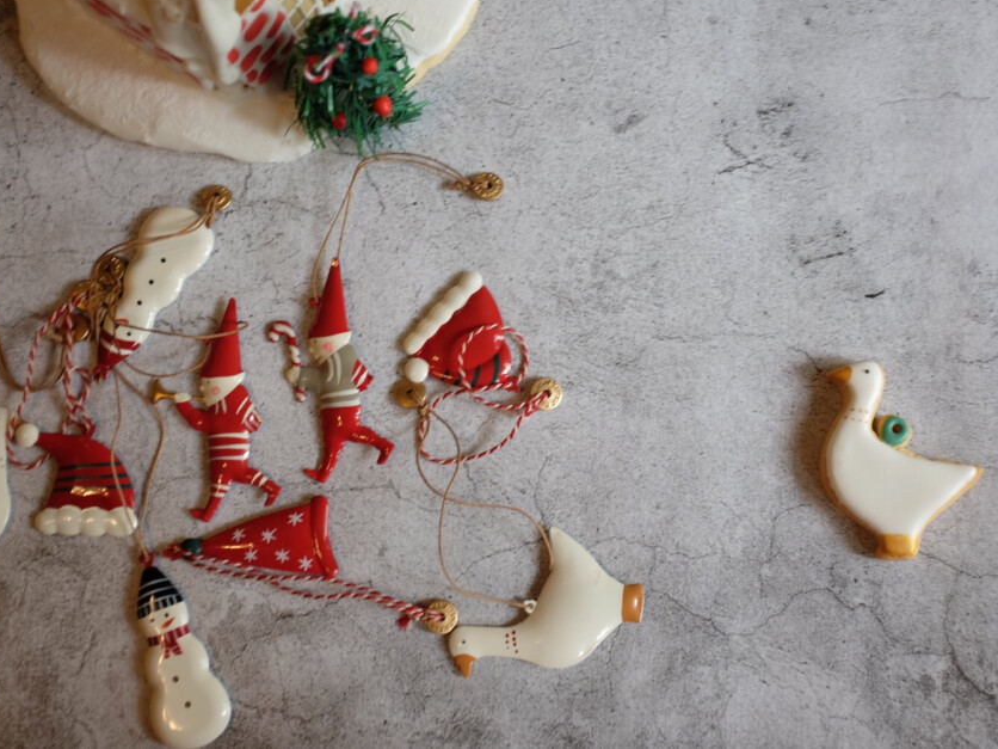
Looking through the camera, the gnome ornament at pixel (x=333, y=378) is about 41 centimetres away.
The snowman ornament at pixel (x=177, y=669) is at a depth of 40 centimetres.
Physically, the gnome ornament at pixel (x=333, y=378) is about 9 centimetres in length.
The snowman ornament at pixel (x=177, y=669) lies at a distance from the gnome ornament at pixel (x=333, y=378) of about 13 centimetres.
